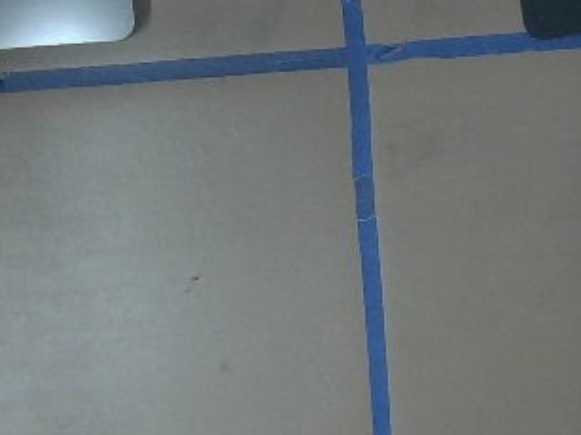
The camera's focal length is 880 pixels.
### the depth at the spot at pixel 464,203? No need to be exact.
0.46 m

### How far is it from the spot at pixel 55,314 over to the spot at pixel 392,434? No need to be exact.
0.19 m

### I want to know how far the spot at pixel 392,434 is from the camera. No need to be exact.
0.49 m

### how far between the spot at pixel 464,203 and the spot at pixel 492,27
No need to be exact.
0.09 m

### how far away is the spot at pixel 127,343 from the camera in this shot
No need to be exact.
0.49 m

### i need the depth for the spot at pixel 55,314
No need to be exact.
0.49 m

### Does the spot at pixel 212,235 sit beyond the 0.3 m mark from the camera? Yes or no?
yes

